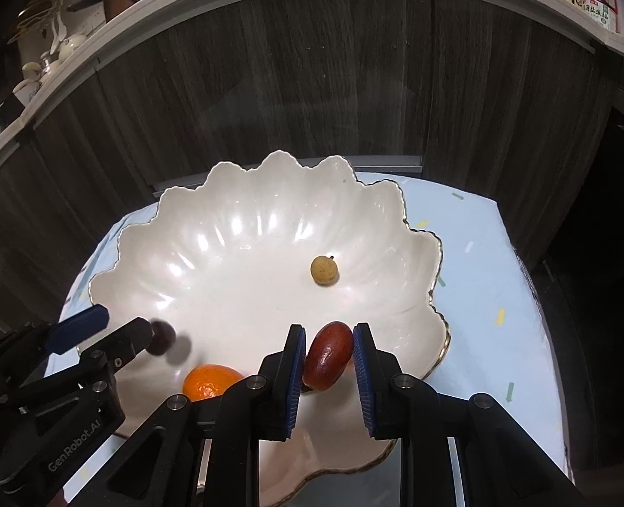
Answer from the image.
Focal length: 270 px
[request] How far away does the point at (441, 253) sit from the point where this was shot?
Options: 14.7 cm | 23.1 cm
[reply] 14.7 cm
[request] How far away does the point at (207, 420) sit from the point where this was shot?
Options: 1.3 cm | 3.7 cm | 2.2 cm | 6.3 cm
[reply] 6.3 cm
[request] How far away does the point at (181, 244) sit from the point where this was shot?
Options: 45.7 cm | 25.1 cm
[reply] 25.1 cm
